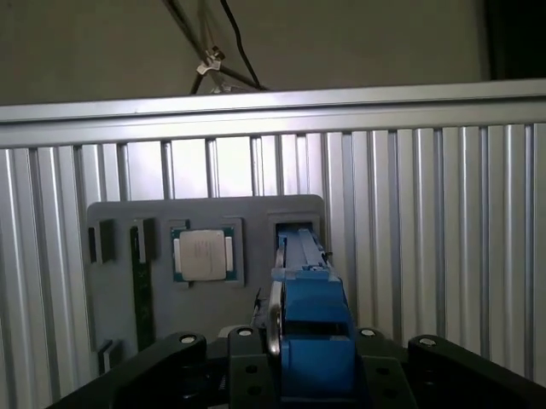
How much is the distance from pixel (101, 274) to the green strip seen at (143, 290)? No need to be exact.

5 cm.

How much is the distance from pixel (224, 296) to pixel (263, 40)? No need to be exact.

100 cm.

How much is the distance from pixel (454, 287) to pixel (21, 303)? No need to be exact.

39 cm.

